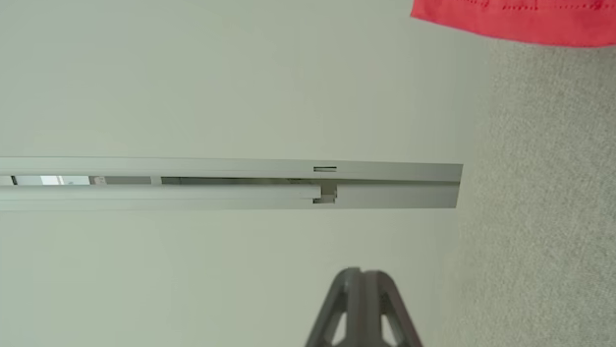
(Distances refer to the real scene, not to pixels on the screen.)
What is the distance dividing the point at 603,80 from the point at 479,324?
193 millimetres

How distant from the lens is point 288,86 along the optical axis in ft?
1.898

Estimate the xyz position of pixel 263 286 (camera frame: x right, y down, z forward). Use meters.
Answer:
(-0.060, 0.156, 0.664)

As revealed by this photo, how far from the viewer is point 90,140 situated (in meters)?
0.569

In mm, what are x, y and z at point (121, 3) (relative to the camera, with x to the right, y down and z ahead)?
(-188, -170, 538)

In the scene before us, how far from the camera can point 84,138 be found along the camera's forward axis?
0.569 meters

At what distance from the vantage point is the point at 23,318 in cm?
64.6

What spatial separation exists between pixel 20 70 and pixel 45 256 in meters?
0.223

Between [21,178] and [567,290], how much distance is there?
1.880 ft

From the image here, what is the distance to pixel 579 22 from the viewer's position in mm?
152

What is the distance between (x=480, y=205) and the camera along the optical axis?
0.342m

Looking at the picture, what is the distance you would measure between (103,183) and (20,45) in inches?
6.32

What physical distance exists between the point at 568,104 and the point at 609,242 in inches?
2.90

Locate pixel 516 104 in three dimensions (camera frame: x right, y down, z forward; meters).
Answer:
(0.126, -0.041, 0.296)

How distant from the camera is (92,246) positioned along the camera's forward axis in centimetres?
61.1

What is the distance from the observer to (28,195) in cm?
58.2

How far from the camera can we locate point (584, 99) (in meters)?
0.220
